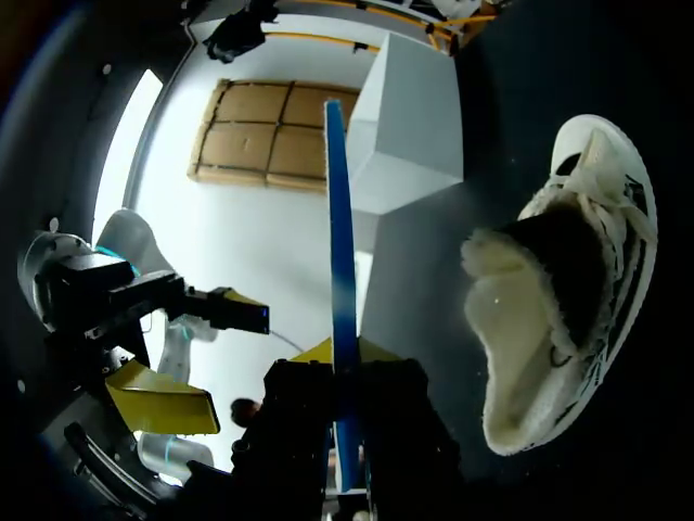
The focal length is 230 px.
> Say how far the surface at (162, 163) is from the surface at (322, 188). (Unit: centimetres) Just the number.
132.3
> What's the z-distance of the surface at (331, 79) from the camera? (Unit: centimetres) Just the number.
128.3
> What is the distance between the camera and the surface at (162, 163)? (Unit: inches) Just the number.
48.4
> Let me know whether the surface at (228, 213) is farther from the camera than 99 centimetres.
Yes.
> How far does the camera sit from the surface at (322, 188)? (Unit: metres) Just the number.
1.351
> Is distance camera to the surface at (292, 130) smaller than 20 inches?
No.
